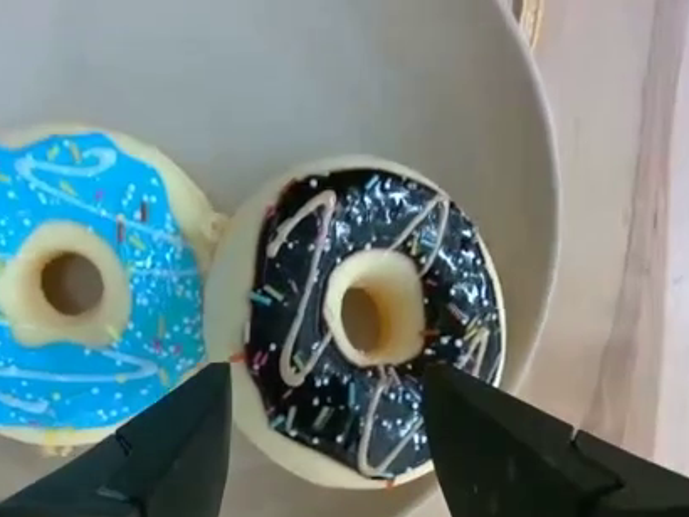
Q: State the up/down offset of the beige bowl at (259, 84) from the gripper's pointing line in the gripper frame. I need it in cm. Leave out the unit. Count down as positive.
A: -5.9
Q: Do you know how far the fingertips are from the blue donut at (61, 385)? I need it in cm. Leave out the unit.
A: 7.1
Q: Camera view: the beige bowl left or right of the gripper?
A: left
